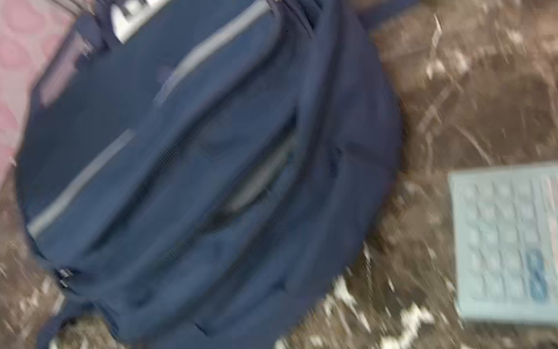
- the point at (11, 205) range from camera: 65.9 centimetres
- the point at (525, 49) depth from viewpoint: 25.7 centimetres
- the point at (65, 224) z-depth: 31.2 centimetres
- 3D distance between the point at (11, 205) and the point at (220, 168): 51.7 centimetres
- the point at (534, 221) to the point at (234, 217) straight line: 18.2 centimetres
